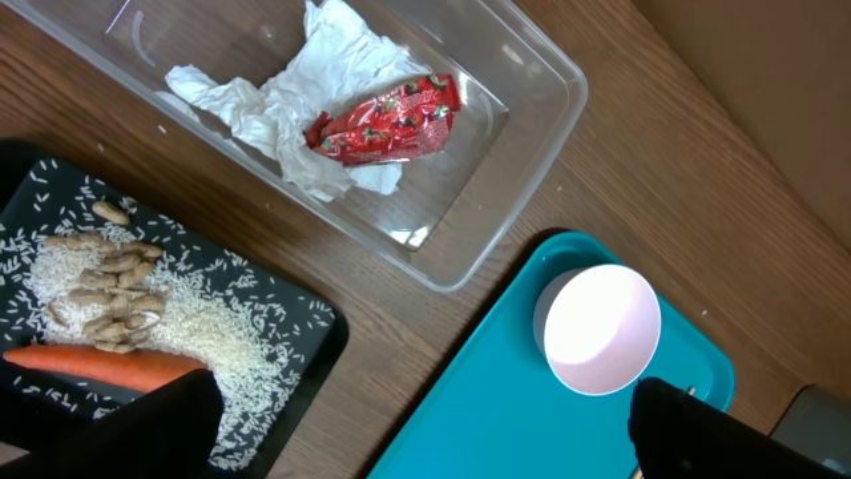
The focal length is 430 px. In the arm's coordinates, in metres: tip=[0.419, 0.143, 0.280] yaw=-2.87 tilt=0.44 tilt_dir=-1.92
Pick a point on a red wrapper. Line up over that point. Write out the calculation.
Red wrapper: pixel (394, 128)
Where the gripper would land: (338, 248)
Offset right in the image ≈ 0.037 m
Offset up in the image ≈ 0.092 m
Image right, in the arm's axes = (cos(yaw), sin(yaw)) = (cos(-2.87), sin(-2.87)) = (-0.963, -0.268)
Image up, in the arm's axes = (-sin(yaw), cos(yaw)) = (0.268, -0.963)
Move = offset right * image right + offset up * image up = 0.037 * (-0.963, -0.268) + 0.092 * (0.268, -0.963) = (-0.011, -0.099) m
Target = tip + move = (0.419, 0.143) + (-0.011, -0.099) = (0.408, 0.044) m
Length of the move = sqrt((-0.011)^2 + (-0.099)^2) = 0.100 m
Already lined up (within 0.02 m)? 0.100 >= 0.02, so no
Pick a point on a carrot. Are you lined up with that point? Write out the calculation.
Carrot: pixel (140, 370)
Where the gripper would land: (338, 248)
Offset right in the image ≈ -0.149 m
Offset up in the image ≈ -0.087 m
Image right, in the arm's axes = (cos(yaw), sin(yaw)) = (cos(-2.87), sin(-2.87)) = (-0.963, -0.268)
Image up, in the arm's axes = (-sin(yaw), cos(yaw)) = (0.268, -0.963)
Move = offset right * image right + offset up * image up = -0.149 * (-0.963, -0.268) + (-0.087) * (0.268, -0.963) = (0.120, 0.124) m
Target = tip + move = (0.419, 0.143) + (0.120, 0.124) = (0.539, 0.267) m
Length of the move = sqrt(0.120^2 + 0.124^2) = 0.173 m
Lined up (within 0.02 m)? 0.173 >= 0.02, so no
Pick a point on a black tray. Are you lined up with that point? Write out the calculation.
Black tray: pixel (24, 159)
Where the gripper would land: (338, 248)
Offset right in the image ≈ -0.217 m
Offset up in the image ≈ 0.069 m
Image right, in the arm's axes = (cos(yaw), sin(yaw)) = (cos(-2.87), sin(-2.87)) = (-0.963, -0.268)
Image up, in the arm's axes = (-sin(yaw), cos(yaw)) = (0.268, -0.963)
Move = offset right * image right + offset up * image up = -0.217 * (-0.963, -0.268) + 0.069 * (0.268, -0.963) = (0.227, -0.008) m
Target = tip + move = (0.419, 0.143) + (0.227, -0.008) = (0.646, 0.135) m
Length of the move = sqrt(0.227^2 + (-0.008)^2) = 0.227 m
Lined up (within 0.02 m)? 0.227 >= 0.02, so no
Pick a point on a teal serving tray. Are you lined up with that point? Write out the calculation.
Teal serving tray: pixel (500, 425)
Where the gripper would land: (338, 248)
Offset right in the image ≈ 0.154 m
Offset up in the image ≈ -0.180 m
Image right, in the arm's axes = (cos(yaw), sin(yaw)) = (cos(-2.87), sin(-2.87)) = (-0.963, -0.268)
Image up, in the arm's axes = (-sin(yaw), cos(yaw)) = (0.268, -0.963)
Move = offset right * image right + offset up * image up = 0.154 * (-0.963, -0.268) + (-0.180) * (0.268, -0.963) = (-0.197, 0.132) m
Target = tip + move = (0.419, 0.143) + (-0.197, 0.132) = (0.222, 0.275) m
Length of the move = sqrt((-0.197)^2 + 0.132^2) = 0.237 m
Lined up (within 0.02 m)? 0.237 >= 0.02, so no
